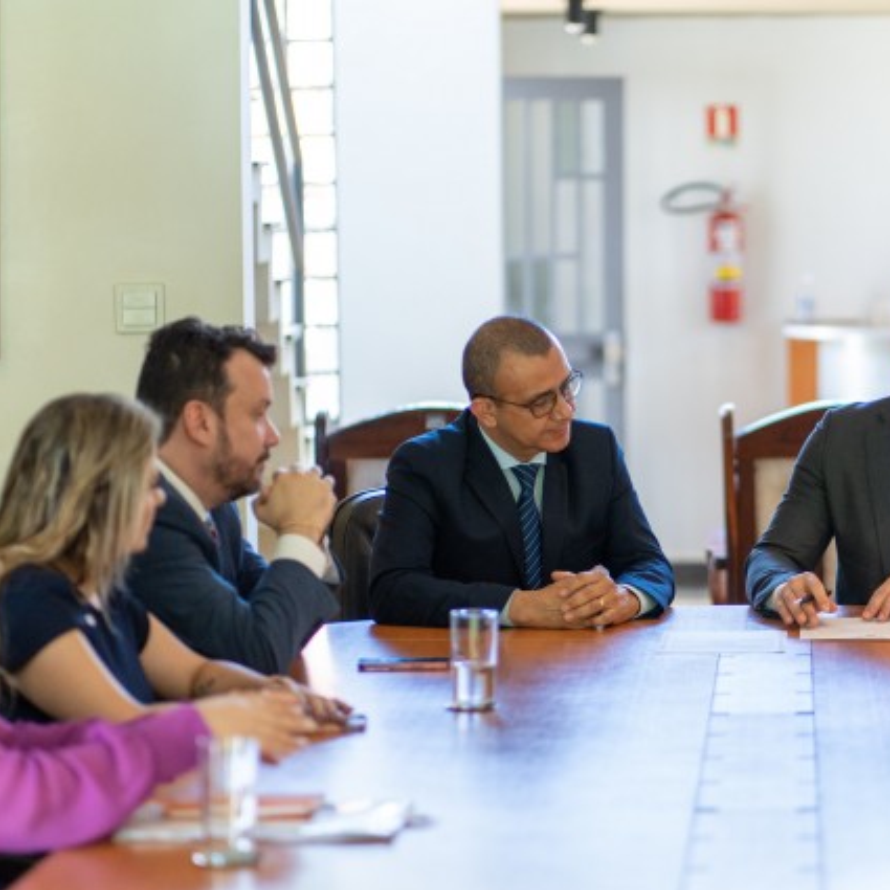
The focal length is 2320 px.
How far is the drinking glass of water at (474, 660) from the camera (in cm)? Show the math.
Edge pixels: (474, 608), (474, 712)
Real span ~ 13.9 cm
Span in pixels = 712 - 608 = 104 px
Depth = focal length * real span / span in pixels = 2320 * 13.9 / 104 = 310.1 cm
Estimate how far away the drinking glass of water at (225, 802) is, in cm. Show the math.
Edge pixels: (226, 737), (224, 868)
Real span ~ 13.0 cm
Span in pixels = sqrt((226 - 224)**2 + (868 - 737)**2) = 131 px
Depth = focal length * real span / span in pixels = 2320 * 13.0 / 131 = 230.2 cm
